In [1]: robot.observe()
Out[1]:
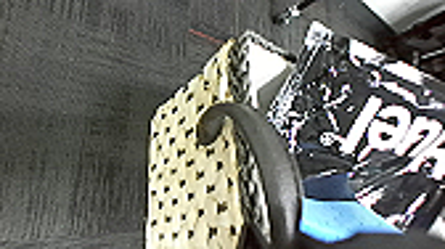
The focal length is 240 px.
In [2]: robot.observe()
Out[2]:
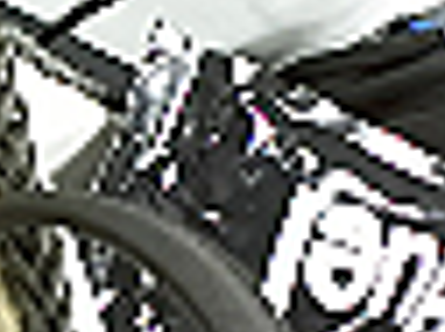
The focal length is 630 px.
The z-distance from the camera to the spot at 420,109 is 62.7 in.
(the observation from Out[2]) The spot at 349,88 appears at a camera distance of 66.9 in.
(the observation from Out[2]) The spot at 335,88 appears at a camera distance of 67.3 in.
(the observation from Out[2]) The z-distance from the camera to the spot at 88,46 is 70.6 in.
